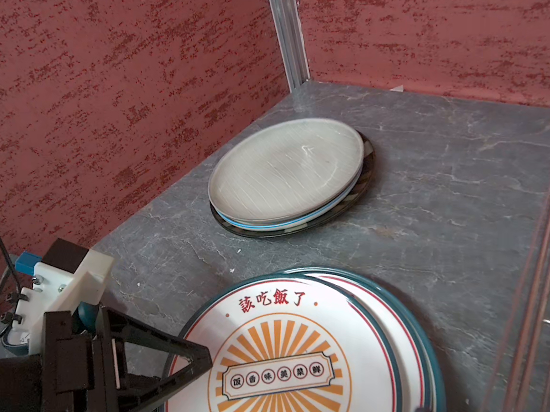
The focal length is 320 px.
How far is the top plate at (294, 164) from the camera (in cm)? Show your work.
Actual size ≈ 20.3 cm
Edge pixels: (211, 201), (362, 139)
Size in pixels = √((362 - 211)² + (201 - 139)²) = 163 px
Distance from the camera = focal length × actual size / size in pixels = 320 × 20.3 / 163 = 39.9 cm
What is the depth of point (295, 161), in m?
0.442
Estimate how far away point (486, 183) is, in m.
0.344
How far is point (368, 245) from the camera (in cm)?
34.5
